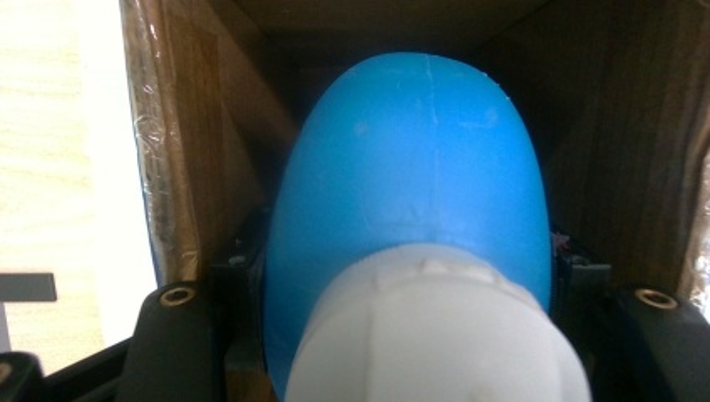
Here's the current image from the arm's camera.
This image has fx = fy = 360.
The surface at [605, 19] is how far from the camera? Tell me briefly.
The surface at [605, 19] appears at a camera distance of 10 cm.
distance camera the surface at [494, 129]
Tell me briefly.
Measured from the camera, the surface at [494, 129] is 7 cm away.
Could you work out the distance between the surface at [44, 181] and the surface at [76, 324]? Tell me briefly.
The surface at [44, 181] and the surface at [76, 324] sit about 11 cm from each other.
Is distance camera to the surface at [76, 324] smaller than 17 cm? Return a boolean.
false
